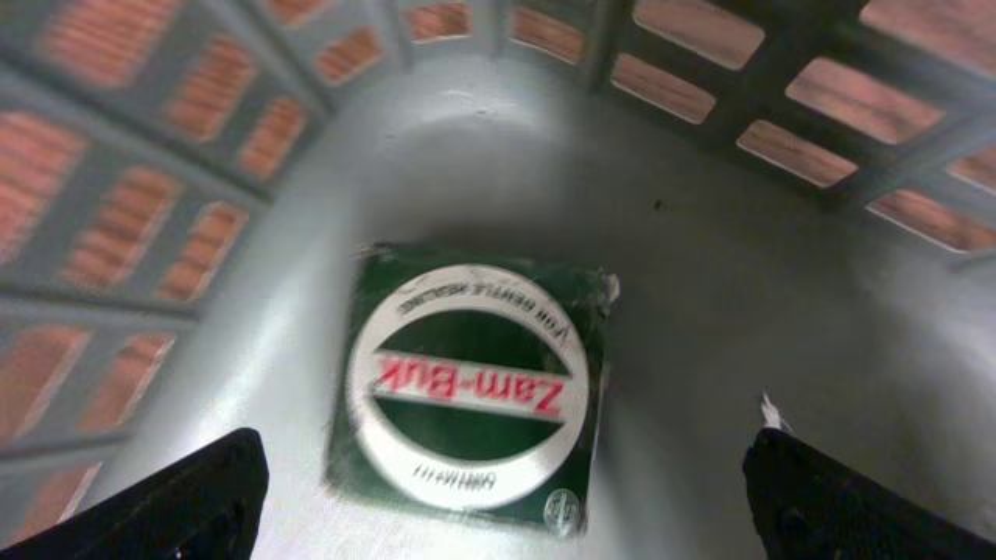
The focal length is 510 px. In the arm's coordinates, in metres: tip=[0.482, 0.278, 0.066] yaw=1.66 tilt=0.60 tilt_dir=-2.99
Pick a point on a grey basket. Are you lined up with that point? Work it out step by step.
Grey basket: pixel (288, 330)
Where the gripper would land if lowered straight down: (500, 443)
Error right in the image ≈ -0.059 m
Error up in the image ≈ 0.026 m
Image right, in the arm's axes = (cos(yaw), sin(yaw)) = (cos(1.66), sin(1.66)) = (-0.089, 0.996)
Image up, in the arm's axes = (-sin(yaw), cos(yaw)) = (-0.996, -0.089)
Move = error right · image right + error up · image up = -0.059 · (-0.089, 0.996) + 0.026 · (-0.996, -0.089) = (-0.021, -0.061) m
Goal = tip + move = (0.482, 0.278) + (-0.021, -0.061) = (0.461, 0.217) m
Length of the move = √((-0.021)² + (-0.061)²) = 0.065 m
Lined up (within 0.02 m)? 0.065 ≥ 0.02, so no
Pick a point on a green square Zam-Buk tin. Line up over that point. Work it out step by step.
Green square Zam-Buk tin: pixel (467, 388)
Where the gripper would land if lowered straight down: (500, 443)
Error right in the image ≈ -0.007 m
Error up in the image ≈ 0.013 m
Image right, in the arm's axes = (cos(yaw), sin(yaw)) = (cos(1.66), sin(1.66)) = (-0.089, 0.996)
Image up, in the arm's axes = (-sin(yaw), cos(yaw)) = (-0.996, -0.089)
Move = error right · image right + error up · image up = -0.007 · (-0.089, 0.996) + 0.013 · (-0.996, -0.089) = (-0.012, -0.008) m
Goal = tip + move = (0.482, 0.278) + (-0.012, -0.008) = (0.470, 0.270) m
Length of the move = √((-0.012)² + (-0.008)²) = 0.014 m
Already lined up (within 0.02 m)? 0.014 < 0.02, so yes
